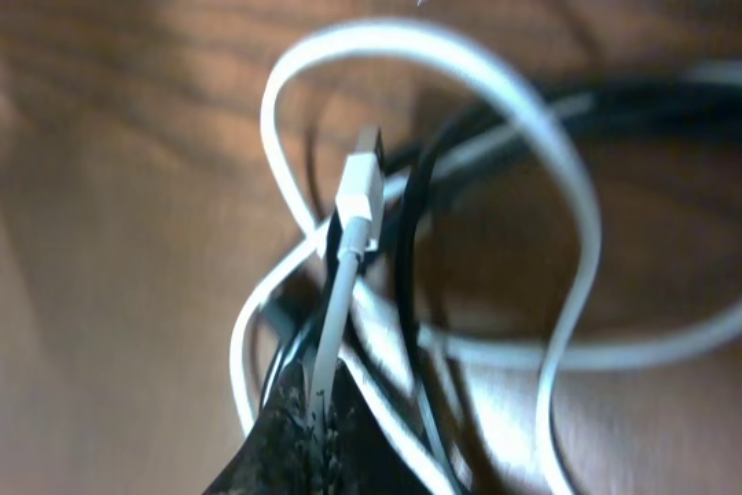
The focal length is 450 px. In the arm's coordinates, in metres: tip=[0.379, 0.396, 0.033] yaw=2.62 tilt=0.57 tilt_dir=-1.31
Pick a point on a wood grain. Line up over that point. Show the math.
Wood grain: at (66, 138)
Going straight down, the gripper lands at: (359, 361)
Error right in the picture ≈ -0.118 m
Error up in the picture ≈ 0.074 m
Picture right, in the arm's axes = (cos(yaw), sin(yaw)) = (cos(2.62), sin(2.62)) = (-0.867, 0.498)
Picture up, in the arm's axes = (-sin(yaw), cos(yaw)) = (-0.498, -0.867)
Move = error right × picture right + error up × picture up = -0.118 × (-0.867, 0.498) + 0.074 × (-0.498, -0.867) = (0.065, -0.123) m
Goal = tip + move = (0.379, 0.396) + (0.065, -0.123) = (0.444, 0.273) m
Length of the move = √(0.065² + (-0.123)²) = 0.139 m
Lined up to begin with (within 0.02 m)? 0.139 ≥ 0.02, so no
